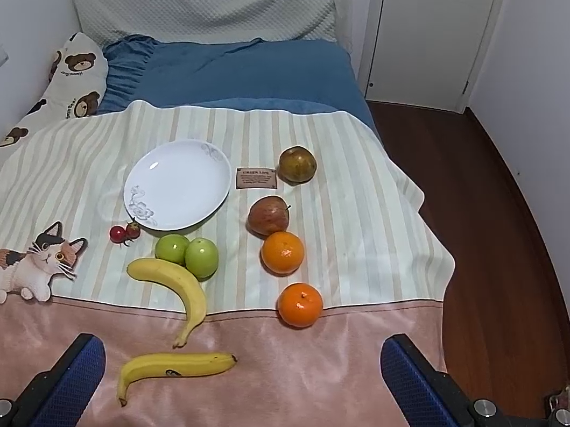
If I pad the canvas so the striped cloth at (372, 248) ends up centred, which side needs the extra padding, left or right? -> Right
Could a hand that only just wraps around the green apple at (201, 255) manage to wrap around the white plate at (177, 185)? -> No
If the image were flipped top to bottom before planning, on which side, right or left, would the white plate at (177, 185) appear? -> Left
